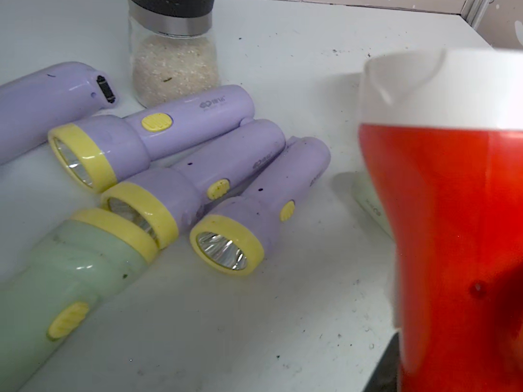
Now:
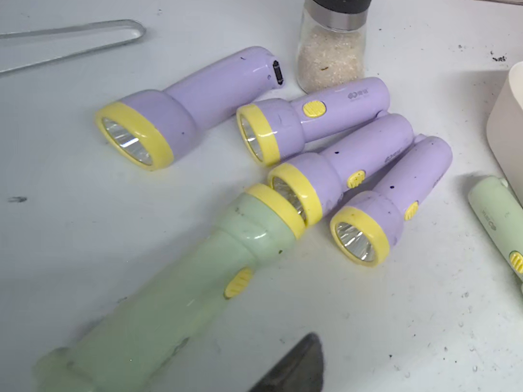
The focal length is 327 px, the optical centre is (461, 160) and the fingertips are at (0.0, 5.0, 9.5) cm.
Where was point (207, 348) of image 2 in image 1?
out of view
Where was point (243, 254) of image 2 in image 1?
[73, 287]
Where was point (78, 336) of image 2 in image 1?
out of view
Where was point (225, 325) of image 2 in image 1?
[59, 370]
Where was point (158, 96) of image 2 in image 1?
out of view
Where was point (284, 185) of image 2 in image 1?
[124, 205]
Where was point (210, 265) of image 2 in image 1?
[27, 307]
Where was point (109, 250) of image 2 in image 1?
out of view
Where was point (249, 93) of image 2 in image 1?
[67, 114]
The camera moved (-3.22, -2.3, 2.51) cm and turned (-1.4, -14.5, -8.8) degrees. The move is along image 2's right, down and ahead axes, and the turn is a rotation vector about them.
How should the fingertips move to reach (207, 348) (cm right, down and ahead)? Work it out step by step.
In image 1: out of view, so can't triangulate
Depth ≈ 18.8 cm
Right of the camera ≈ -14.7 cm
Down from the camera ≈ 10.2 cm
Offset = (right, down, depth) - fingertips = (-14.7, 10.2, 18.8) - (0.0, 5.0, 9.5) = (-14.7, 5.2, 9.3) cm
Between the fingers? no
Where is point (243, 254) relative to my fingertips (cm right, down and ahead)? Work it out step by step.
In image 1: (73, 287)
Lens distortion: small
With the camera's turn undone = (73, 287) rotated by (1.4, 14.5, 8.8) degrees = (220, 210)
Parallax in y = 210 - 254 = -44 px
Pixels from centre = 210 - 160 = 50 px
Depth = (focal length · move down - pixels from centre · move ahead) / parallax = (327 · (-2.3) - 50 · 2.51) / (-44) = (-752.1 - 125.5) / (-44) = -877.6 / (-44) = 19.9 cm
Right of the camera ≈ -13.4 cm
Down from the camera ≈ 5.4 cm
Offset = (right, down, depth) - fingertips = (-13.4, 5.4, 19.9) - (0.0, 5.0, 9.5) = (-13.4, 0.4, 10.4) cm
Between the fingers? no
